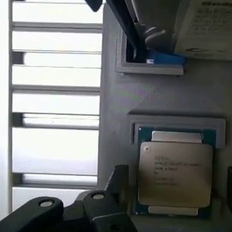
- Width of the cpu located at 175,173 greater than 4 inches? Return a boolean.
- False
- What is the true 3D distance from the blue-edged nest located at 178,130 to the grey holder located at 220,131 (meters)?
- 0.024 meters.
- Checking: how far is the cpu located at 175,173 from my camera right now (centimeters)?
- 16.2 centimeters.
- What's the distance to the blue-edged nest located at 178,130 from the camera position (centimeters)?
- 16.6 centimeters.
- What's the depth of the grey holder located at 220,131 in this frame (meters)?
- 0.164 meters.
